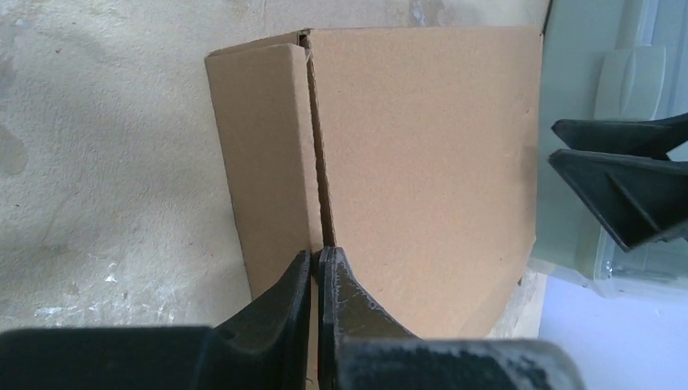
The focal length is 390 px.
Of the spot at <133, 283> and the spot at <72, 67>, which sits deeper in the scene? Answer in a sentence.
The spot at <133, 283> is the farther one.
Which one is more distant from the lens: the spot at <448, 290> or the spot at <140, 274>? Answer in a sentence.
The spot at <448, 290> is further away.
The spot at <675, 88> vs the spot at <326, 36>: is the first one nearer the camera? Reply YES or NO.
NO
depth of the spot at <45, 237>
[inches] Answer in a sentence.
Its depth is about 5.2 in.
Give the 3D distance separating the spot at <675, 88> and the spot at <72, 67>. [inches] Tell me briefly.
Straight line: 21.0 in.
Measure the spot at <326, 36> to the spot at <140, 274>, straight line. [inches] Answer in a sentence.
It comes to 4.6 in.
Distance, the spot at <133, 283> to the spot at <448, 290>? [inches] Tell me briefly.
Around 6.7 in, point to point.
